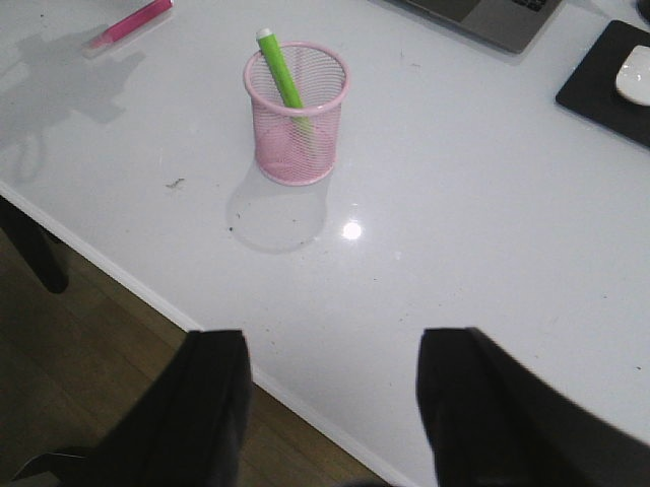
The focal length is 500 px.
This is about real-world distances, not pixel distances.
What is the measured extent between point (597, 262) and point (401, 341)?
0.201 m

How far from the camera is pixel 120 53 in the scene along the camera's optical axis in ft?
1.864

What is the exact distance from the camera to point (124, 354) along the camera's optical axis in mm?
1177

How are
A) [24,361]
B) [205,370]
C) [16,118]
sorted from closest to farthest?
1. [205,370]
2. [16,118]
3. [24,361]

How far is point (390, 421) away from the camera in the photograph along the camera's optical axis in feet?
1.204

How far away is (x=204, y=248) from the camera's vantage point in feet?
1.435

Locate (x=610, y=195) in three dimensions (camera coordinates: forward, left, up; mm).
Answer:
(498, -285, 36)

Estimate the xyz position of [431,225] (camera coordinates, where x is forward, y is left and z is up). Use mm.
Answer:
(465, -102, 6)

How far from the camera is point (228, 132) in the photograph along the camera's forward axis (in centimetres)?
51.3

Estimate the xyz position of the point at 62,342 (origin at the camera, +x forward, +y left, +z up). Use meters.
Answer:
(1.185, 0.609, -0.260)

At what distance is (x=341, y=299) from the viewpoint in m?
0.418

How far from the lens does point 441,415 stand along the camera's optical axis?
93 mm

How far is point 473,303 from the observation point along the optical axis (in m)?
0.424

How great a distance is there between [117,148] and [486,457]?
19.17 inches

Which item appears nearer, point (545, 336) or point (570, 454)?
point (570, 454)

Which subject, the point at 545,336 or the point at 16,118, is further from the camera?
the point at 16,118

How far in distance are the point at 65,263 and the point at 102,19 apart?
0.871m

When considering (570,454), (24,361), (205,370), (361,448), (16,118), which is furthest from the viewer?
(24,361)

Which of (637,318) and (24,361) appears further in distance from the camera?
(24,361)

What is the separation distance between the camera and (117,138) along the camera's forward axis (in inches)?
19.69

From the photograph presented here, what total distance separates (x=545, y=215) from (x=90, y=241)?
0.416m

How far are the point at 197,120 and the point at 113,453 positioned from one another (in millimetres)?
479

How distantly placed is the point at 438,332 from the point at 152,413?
0.197 ft
